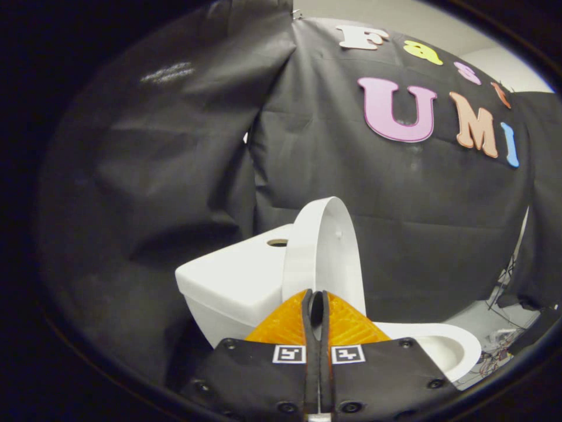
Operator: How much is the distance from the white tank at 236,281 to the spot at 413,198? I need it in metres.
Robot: 0.632 m
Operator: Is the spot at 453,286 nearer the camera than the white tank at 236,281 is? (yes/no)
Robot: no
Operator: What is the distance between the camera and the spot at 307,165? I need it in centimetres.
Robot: 60.1 cm
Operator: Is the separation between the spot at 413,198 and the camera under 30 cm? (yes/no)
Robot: no
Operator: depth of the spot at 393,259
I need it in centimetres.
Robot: 58.9 cm
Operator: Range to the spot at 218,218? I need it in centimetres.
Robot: 40.4 cm
